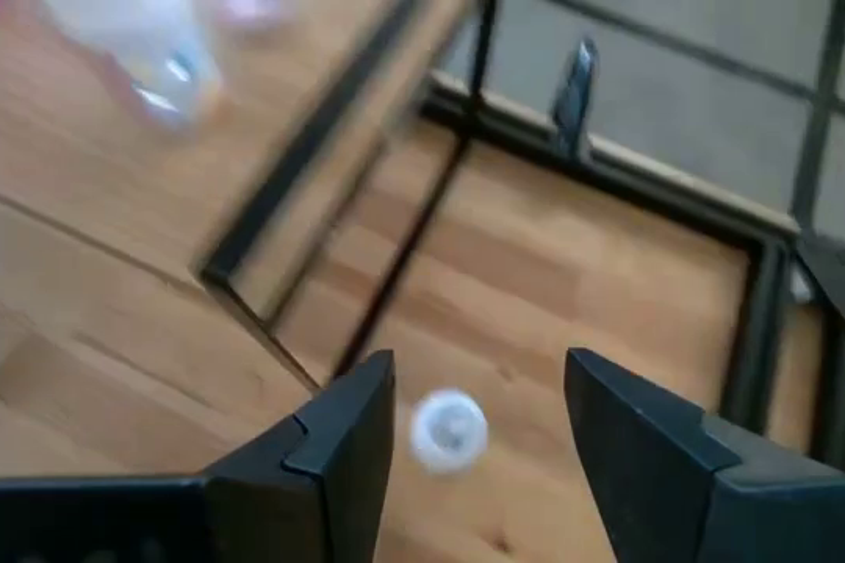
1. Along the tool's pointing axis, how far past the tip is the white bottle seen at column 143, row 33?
about 32.0 cm
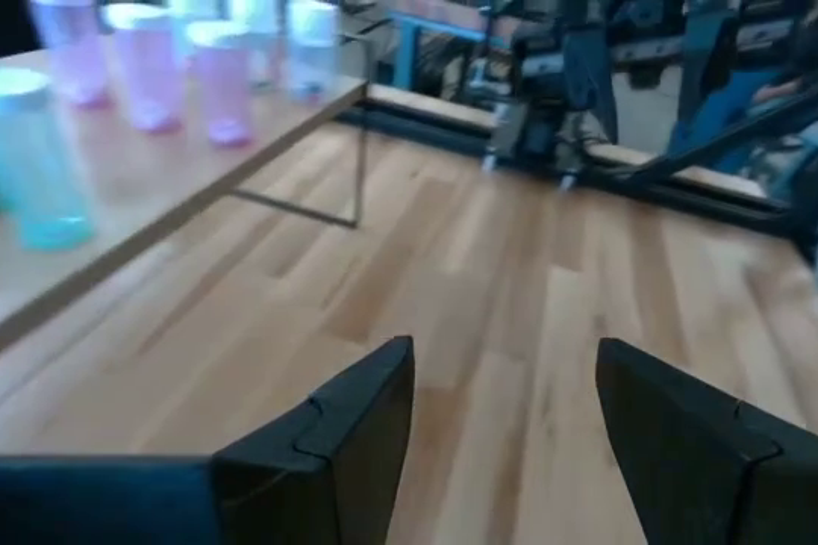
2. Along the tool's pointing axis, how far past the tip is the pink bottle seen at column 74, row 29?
about 19.1 cm
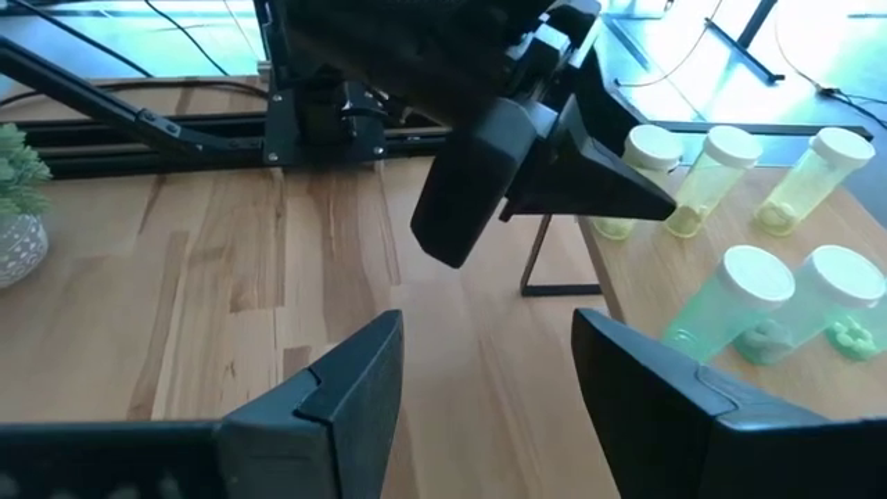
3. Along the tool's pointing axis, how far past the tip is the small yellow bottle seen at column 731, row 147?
about 13.5 cm
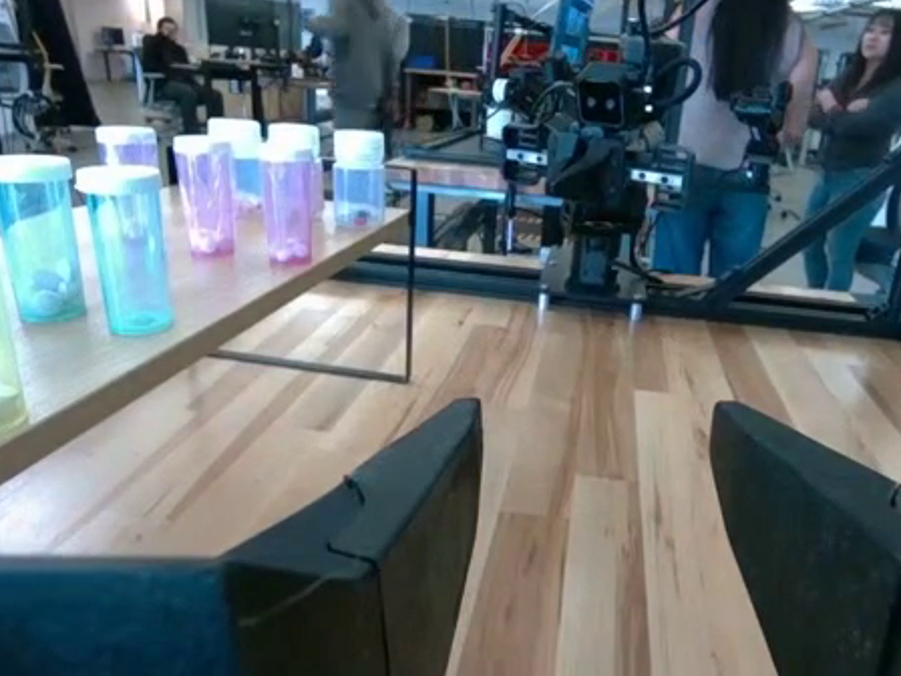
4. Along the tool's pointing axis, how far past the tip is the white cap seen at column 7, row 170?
about 14.2 cm
